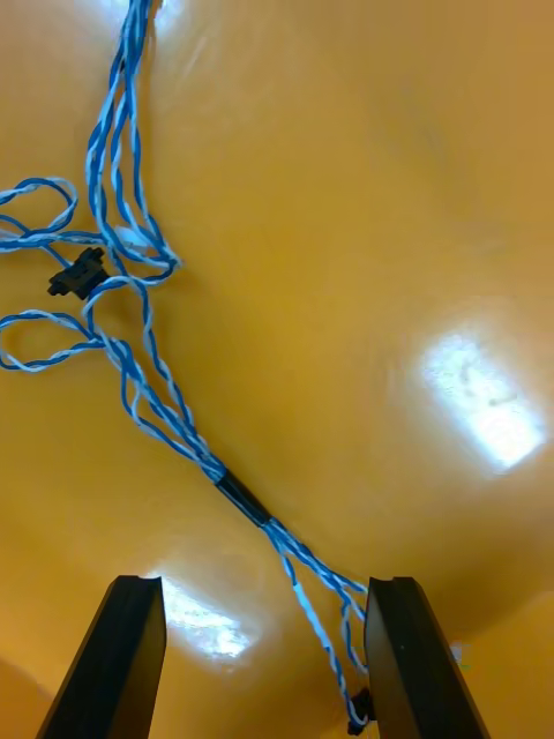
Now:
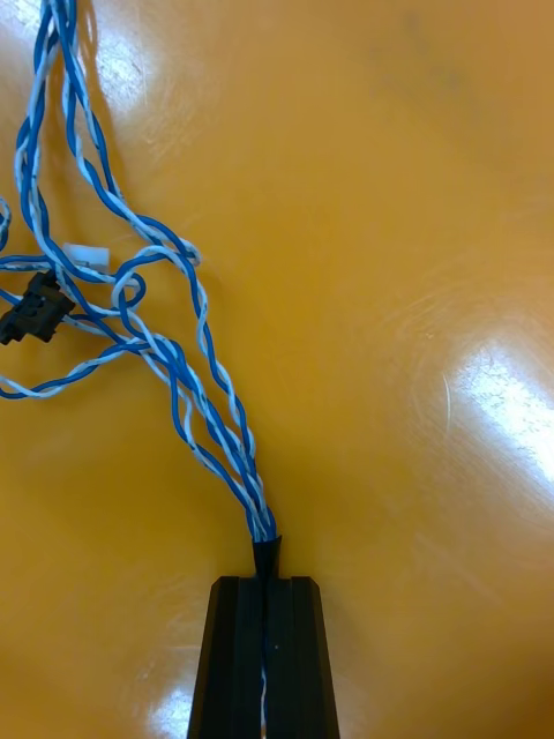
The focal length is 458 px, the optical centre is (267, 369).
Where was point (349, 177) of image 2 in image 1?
[338, 204]
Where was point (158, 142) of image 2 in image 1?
[192, 155]
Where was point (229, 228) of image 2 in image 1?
[239, 231]
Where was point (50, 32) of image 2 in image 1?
[117, 56]
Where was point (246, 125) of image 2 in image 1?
[264, 151]
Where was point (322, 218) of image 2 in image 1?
[313, 234]
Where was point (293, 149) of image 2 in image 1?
[298, 176]
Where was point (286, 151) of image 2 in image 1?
[292, 177]
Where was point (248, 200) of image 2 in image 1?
[257, 211]
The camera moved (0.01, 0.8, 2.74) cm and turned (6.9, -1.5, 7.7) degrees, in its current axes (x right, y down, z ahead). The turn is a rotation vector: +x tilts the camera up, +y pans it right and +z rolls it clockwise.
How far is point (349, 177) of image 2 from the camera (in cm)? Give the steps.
Same point in image 1: (338, 204)
Lens distortion: small
Without the rotation = (338, 204) rotated by (-6.9, 1.5, -7.7) degrees = (329, 255)
Parallax in y = 255 - 177 = 78 px
Pixels from centre = 255 - 369 = -114 px
Depth = (focal length · move down - pixels from centre · move ahead) / parallax = (458 · 0.8 - (-114) · 2.74) / 78 = (366.4 - (-312.36)) / 78 = 678.76 / 78 = 8.7 cm
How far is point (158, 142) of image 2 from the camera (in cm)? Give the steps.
Same point in image 1: (192, 155)
Lens distortion: small
Without the rotation = (192, 155) rotated by (-6.9, 1.5, -7.7) degrees = (184, 230)
Parallax in y = 230 - 142 = 88 px
Pixels from centre = 230 - 369 = -139 px
Depth = (focal length · move down - pixels from centre · move ahead) / parallax = (458 · 0.8 - (-139) · 2.74) / 88 = (366.4 - (-380.86)) / 88 = 747.26 / 88 = 8.5 cm
